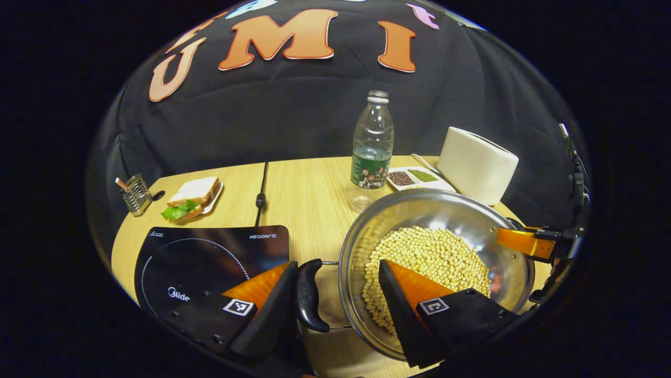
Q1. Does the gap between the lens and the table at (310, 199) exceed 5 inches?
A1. Yes.

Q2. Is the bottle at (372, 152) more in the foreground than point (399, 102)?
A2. Yes.

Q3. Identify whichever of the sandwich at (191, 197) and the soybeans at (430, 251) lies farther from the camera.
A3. The sandwich, it's more distant.

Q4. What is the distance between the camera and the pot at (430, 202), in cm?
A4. Its depth is about 21.4 centimeters.

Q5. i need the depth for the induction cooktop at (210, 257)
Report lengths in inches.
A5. The depth is 5.3 inches.

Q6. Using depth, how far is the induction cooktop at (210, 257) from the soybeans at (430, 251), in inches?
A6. Just about 10.7 inches.

